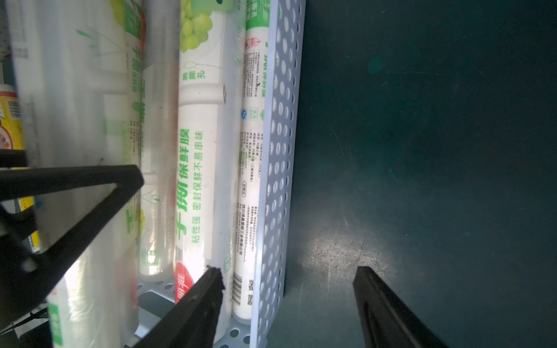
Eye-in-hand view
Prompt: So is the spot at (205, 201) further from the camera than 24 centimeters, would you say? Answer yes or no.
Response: no

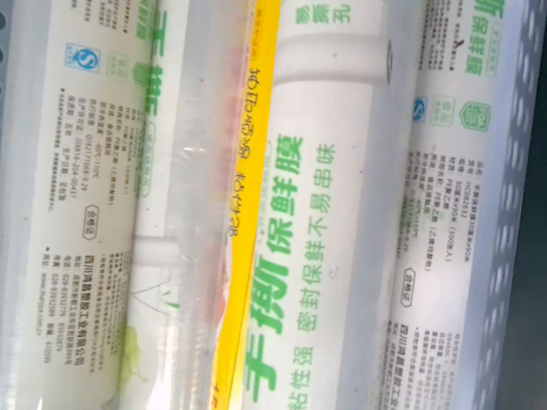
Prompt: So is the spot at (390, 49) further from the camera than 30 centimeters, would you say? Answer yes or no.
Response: no

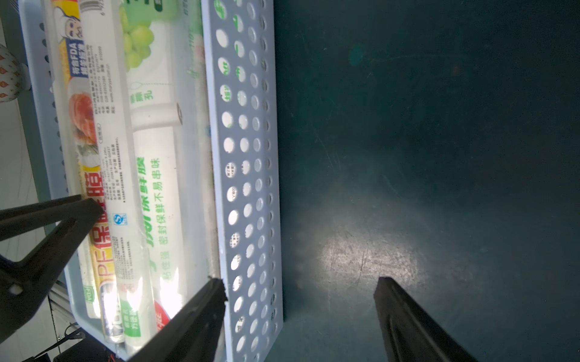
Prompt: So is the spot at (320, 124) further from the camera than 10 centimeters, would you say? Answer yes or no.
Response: yes

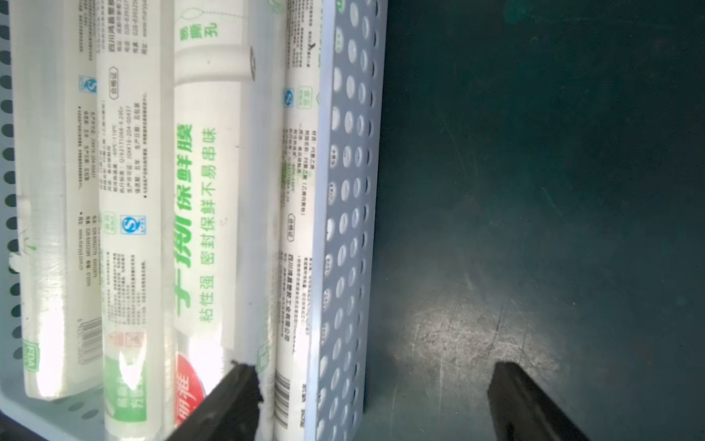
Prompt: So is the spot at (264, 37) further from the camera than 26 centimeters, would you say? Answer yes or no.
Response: no

